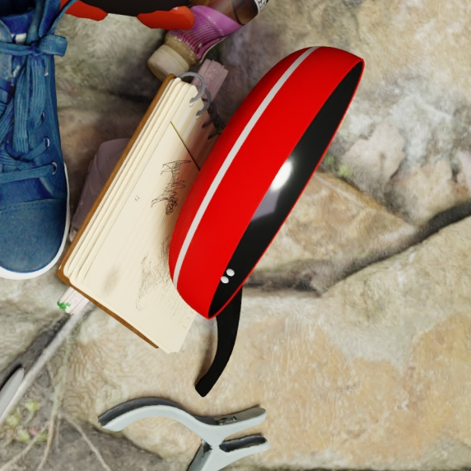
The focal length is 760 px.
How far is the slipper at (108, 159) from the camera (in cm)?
61.1
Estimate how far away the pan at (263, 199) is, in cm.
58.8
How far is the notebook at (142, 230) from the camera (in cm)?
58.5
